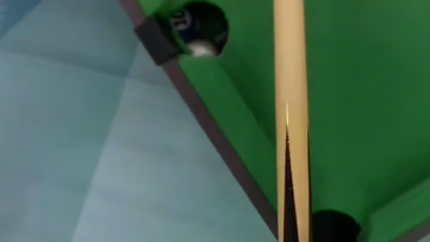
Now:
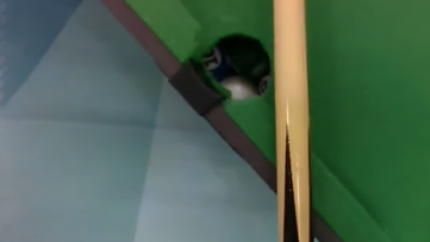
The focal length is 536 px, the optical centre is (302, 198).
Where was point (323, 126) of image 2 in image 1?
[266, 93]
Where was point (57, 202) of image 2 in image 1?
[31, 131]
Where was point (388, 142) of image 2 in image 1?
[322, 115]
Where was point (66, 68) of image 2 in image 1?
[57, 14]
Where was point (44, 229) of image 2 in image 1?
[16, 153]
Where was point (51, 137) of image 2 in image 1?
[35, 73]
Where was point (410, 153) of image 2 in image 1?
[340, 128]
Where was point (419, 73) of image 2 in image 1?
[357, 58]
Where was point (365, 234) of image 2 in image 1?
hidden
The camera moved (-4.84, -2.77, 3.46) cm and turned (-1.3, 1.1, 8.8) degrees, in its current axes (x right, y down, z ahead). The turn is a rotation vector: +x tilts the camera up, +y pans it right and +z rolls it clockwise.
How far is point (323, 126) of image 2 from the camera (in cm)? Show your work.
Same point in image 1: (266, 93)
Lens distortion: small
Without the rotation = (266, 93) rotated by (1.3, -1.1, -8.8) degrees = (239, 88)
Disparity in x = 239 − 323 = -84 px
Pixels from centre = 239 − 302 = -63 px
Depth = (focal length × move right − pixels from centre × move ahead) ÷ disparity = (536 × (-4.84) − (-63) × 3.46) ÷ (-84) = (-2594.24 − (-217.98)) ÷ (-84) = -2376.26 ÷ (-84) = 28.3 cm
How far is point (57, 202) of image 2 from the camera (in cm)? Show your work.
Same point in image 1: (31, 131)
Lens distortion: small
Without the rotation = (31, 131) rotated by (1.3, -1.1, -8.8) degrees = (9, 162)
Disparity in x = 9 − 57 = -48 px
Pixels from centre = 9 − 302 = -293 px
Depth = (focal length × move right − pixels from centre × move ahead) ÷ disparity = (536 × (-4.84) − (-293) × 3.46) ÷ (-48) = (-2594.24 − (-1013.78)) ÷ (-48) = -1580.46 ÷ (-48) = 32.9 cm
